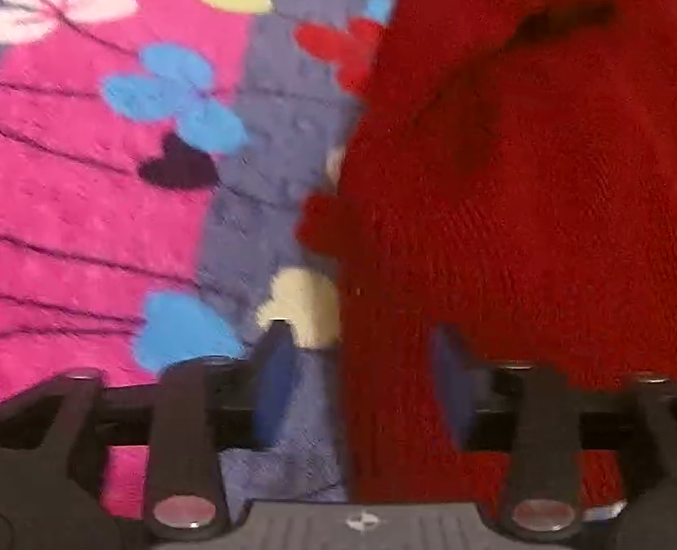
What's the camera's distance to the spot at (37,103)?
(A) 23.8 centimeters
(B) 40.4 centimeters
A

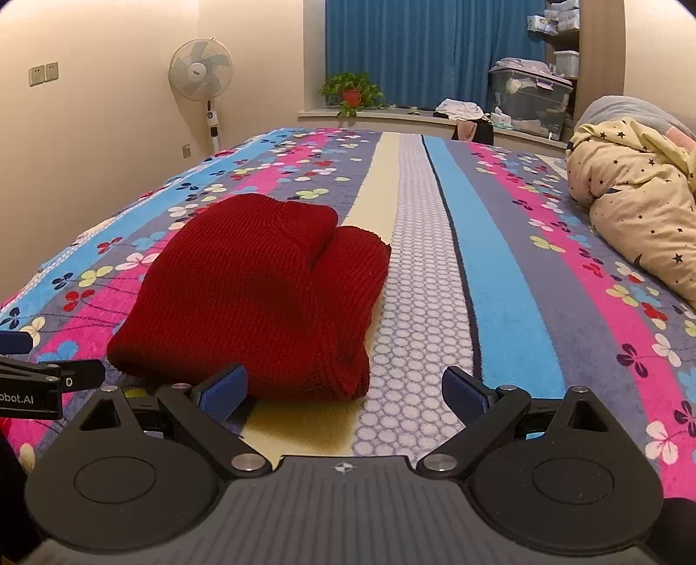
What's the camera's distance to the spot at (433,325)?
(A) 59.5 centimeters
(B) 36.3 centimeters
B

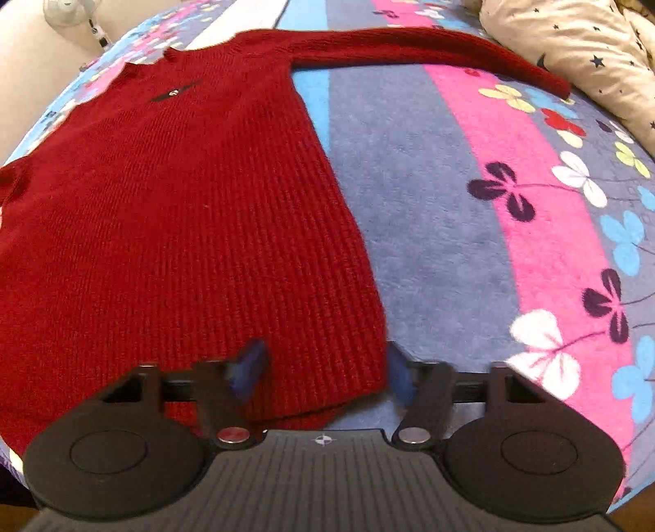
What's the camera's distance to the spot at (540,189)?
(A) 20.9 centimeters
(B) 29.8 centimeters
A

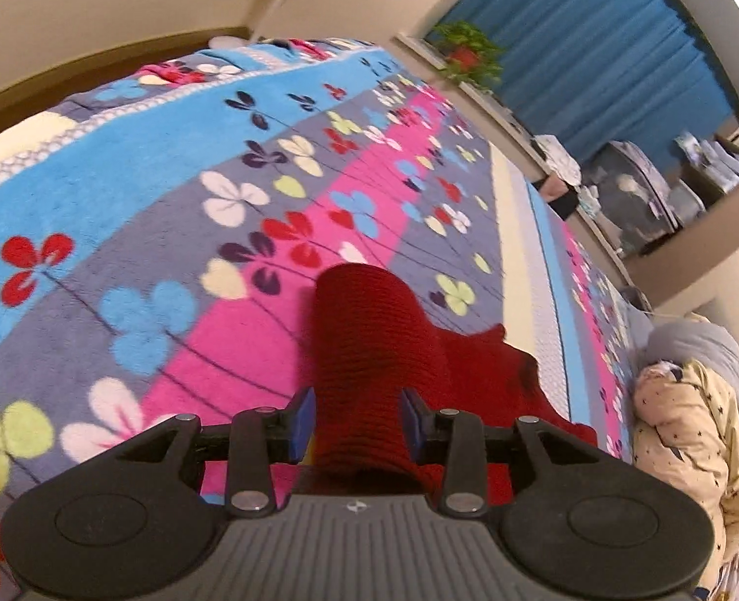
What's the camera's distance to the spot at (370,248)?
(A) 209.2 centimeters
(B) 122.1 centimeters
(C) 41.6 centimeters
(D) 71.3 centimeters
C

